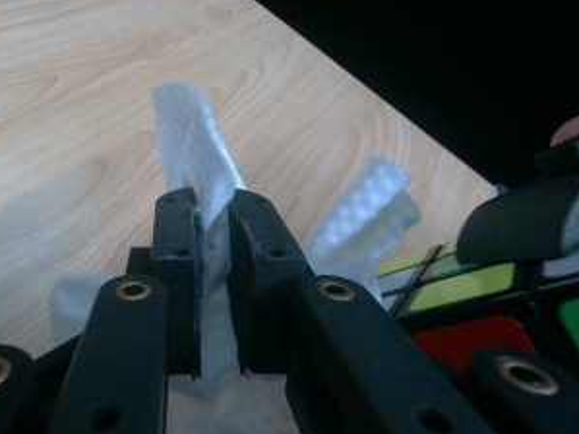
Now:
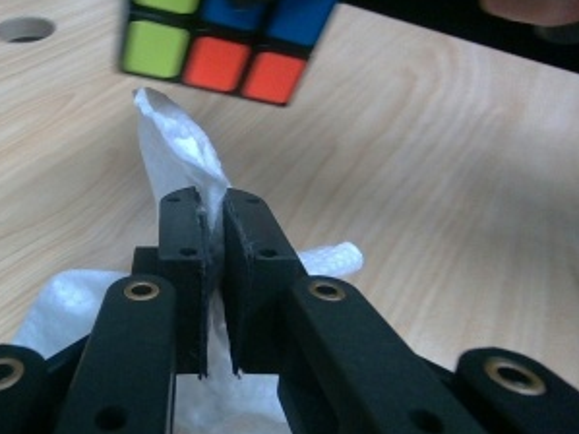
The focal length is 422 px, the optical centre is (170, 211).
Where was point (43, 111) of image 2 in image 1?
[23, 90]
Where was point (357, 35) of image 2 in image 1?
[317, 79]
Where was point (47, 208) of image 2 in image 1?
[34, 217]
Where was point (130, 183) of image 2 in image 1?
[120, 201]
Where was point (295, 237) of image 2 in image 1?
hidden
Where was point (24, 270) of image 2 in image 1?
[12, 291]
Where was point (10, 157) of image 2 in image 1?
out of view
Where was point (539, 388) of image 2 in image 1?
on the gripper
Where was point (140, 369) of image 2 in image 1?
on the gripper
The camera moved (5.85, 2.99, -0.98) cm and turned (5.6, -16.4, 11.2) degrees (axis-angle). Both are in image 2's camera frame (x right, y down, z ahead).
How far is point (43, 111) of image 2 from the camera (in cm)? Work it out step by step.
In image 1: (23, 90)
Lens distortion: small
With the camera's turn undone = (23, 90) rotated by (-5.6, 16.4, -11.2) degrees = (135, 156)
Shift in x = 135 - 43 = 92 px
Pixels from centre = 135 - 170 = -35 px
Depth = (focal length · move right - pixels from centre · move ahead) / shift = (422 · 5.85 - (-35) · (-0.98)) / 92 = (2468.7 - 34.3) / 92 = 2434.4 / 92 = 26.5 cm
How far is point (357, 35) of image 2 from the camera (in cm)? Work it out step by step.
In image 1: (317, 79)
Lens distortion: small
With the camera's turn undone = (317, 79) rotated by (-5.6, 16.4, -11.2) degrees = (434, 66)
Shift in x = 434 - 357 = 77 px
Pixels from centre = 434 - 170 = 264 px
Depth = (focal length · move right - pixels from centre · move ahead) / shift = (422 · 5.85 - 264 · (-0.98)) / 77 = (2468.7 - (-258.72)) / 77 = 2727.42 / 77 = 35.4 cm
